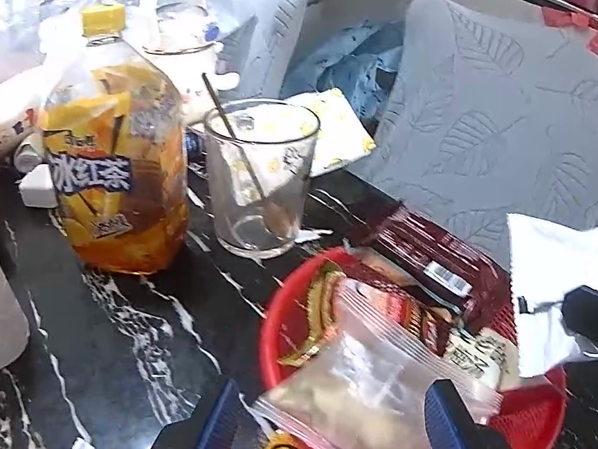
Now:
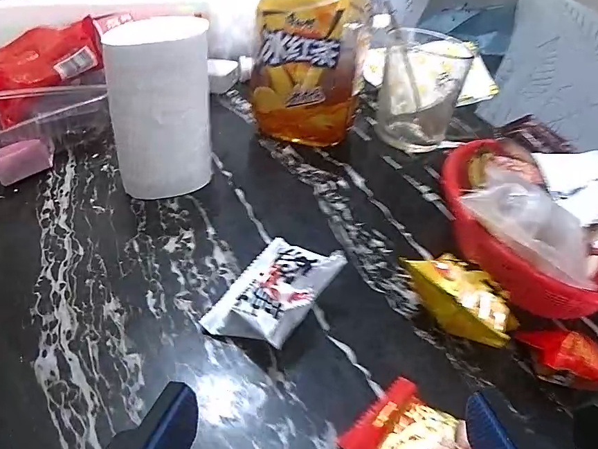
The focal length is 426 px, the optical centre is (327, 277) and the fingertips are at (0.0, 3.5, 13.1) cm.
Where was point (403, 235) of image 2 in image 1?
[237, 398]
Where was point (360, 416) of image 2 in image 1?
out of view
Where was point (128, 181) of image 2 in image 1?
out of view
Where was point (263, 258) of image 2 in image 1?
out of view
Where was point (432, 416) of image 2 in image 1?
out of view
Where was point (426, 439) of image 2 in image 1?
out of view
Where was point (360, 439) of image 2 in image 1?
out of view
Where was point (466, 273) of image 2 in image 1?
out of view
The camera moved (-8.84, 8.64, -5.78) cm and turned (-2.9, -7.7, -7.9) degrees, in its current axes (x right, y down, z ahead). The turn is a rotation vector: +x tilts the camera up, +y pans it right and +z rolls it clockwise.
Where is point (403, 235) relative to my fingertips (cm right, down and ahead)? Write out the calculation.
Match in image 1: (237, 398)
Lens distortion: small
Corrected for the turn = (237, 398) rotated by (2.9, 7.7, 7.9) degrees = (282, 364)
Shift in y = 364 - 235 = 129 px
Pixels from centre = 364 - 277 = 87 px
Depth = (focal length · move down - pixels from centre · move ahead) / shift = (426 · 8.64 - 87 · (-5.78)) / 129 = (3680.64 - (-502.86)) / 129 = 4183.5 / 129 = 32.4 cm
Right of the camera = (x - centre x) · depth / focal length = (403 - 327) · 32.4 / 426 = 5.8 cm
Down from the camera = (y - centre y) · depth / focal length = (235 - 277) · 32.4 / 426 = -3.2 cm
Offset = (right, down, depth) - fingertips = (5.8, -3.2, 32.4) - (0.0, 3.5, 13.1) = (5.8, -6.7, 19.3) cm
If I closed now, would that point be between the fingertips? no
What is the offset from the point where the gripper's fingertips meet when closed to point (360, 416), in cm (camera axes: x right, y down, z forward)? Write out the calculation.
Match in image 1: out of view, so can't triangulate
Depth by eye ≈ 21.7 cm
Right of the camera ≈ 1.8 cm
Down from the camera ≈ 7.4 cm
Offset = (right, down, depth) - fingertips = (1.8, 7.4, 21.7) - (0.0, 3.5, 13.1) = (1.8, 3.9, 8.6) cm
If I closed now, would that point be between the fingertips? no
